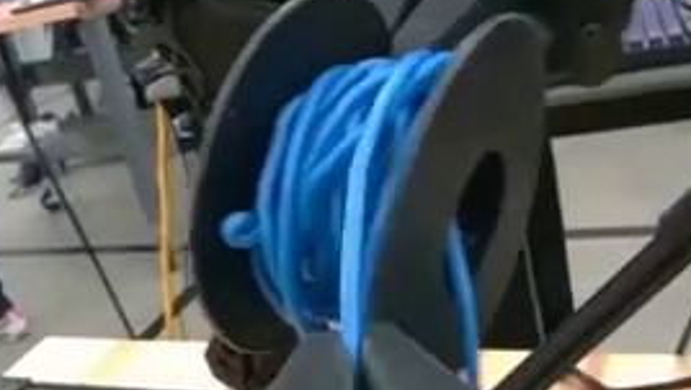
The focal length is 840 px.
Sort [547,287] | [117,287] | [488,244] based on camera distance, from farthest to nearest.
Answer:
1. [117,287]
2. [547,287]
3. [488,244]

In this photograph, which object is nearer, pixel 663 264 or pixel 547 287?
pixel 663 264

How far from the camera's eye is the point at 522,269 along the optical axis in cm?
104.7

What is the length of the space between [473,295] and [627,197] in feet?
9.13

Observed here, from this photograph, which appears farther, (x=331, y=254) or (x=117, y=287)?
(x=117, y=287)

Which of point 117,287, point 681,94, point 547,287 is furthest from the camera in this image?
point 117,287

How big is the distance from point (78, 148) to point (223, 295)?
3.55 meters

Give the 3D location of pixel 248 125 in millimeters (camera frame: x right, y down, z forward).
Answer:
(-17, -12, 142)

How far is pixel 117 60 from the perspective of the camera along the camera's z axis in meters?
3.02

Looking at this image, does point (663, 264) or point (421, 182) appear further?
point (663, 264)

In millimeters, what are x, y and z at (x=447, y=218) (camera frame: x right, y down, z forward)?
(16, 4, 136)

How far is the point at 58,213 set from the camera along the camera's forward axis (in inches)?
148.32

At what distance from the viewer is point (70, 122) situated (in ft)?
11.64

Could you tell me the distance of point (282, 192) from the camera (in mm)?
136

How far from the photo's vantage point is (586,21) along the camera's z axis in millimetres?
210

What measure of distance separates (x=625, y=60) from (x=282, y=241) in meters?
0.83

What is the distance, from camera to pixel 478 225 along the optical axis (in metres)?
0.16

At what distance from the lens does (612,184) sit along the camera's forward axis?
2.92 meters

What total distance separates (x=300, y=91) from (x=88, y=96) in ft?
11.79

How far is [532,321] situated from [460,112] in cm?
96.3

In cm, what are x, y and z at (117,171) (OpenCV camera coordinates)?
(-107.1, -10.8, 383.8)

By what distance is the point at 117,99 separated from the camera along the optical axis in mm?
3070
